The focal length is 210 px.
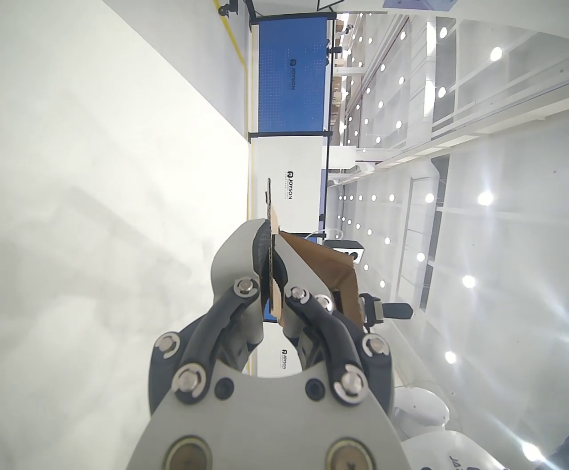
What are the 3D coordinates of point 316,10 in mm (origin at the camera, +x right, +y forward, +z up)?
(582, 2572, 2993)

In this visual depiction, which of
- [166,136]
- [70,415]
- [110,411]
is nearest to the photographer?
[70,415]

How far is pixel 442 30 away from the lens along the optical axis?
3.595 meters

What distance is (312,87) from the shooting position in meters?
2.865

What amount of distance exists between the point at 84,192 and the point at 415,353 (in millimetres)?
6676

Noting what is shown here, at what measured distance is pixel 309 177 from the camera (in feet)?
10.128

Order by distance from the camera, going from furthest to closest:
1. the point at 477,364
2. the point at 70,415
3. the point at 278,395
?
the point at 477,364 → the point at 70,415 → the point at 278,395

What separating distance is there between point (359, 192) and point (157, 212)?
7.626 metres

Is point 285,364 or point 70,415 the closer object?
point 70,415

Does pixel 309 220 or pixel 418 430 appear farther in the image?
pixel 309 220

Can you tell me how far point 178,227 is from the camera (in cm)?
32.4

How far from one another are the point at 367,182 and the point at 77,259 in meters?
7.574

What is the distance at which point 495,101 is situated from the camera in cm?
300.8

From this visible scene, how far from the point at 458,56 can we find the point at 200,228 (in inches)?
224.44

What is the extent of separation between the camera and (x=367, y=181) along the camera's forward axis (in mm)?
6775

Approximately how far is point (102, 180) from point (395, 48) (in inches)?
276.94

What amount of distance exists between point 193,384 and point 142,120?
27.3cm

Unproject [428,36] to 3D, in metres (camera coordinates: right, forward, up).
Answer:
(3.113, 3.795, 4.019)

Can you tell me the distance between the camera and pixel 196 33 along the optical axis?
4.777 feet

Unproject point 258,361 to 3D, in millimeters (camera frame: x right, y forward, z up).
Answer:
(-246, 3876, -2255)

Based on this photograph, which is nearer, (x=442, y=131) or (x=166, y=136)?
(x=166, y=136)

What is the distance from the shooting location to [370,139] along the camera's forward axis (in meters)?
5.967

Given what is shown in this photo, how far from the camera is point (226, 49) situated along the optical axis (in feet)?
6.703
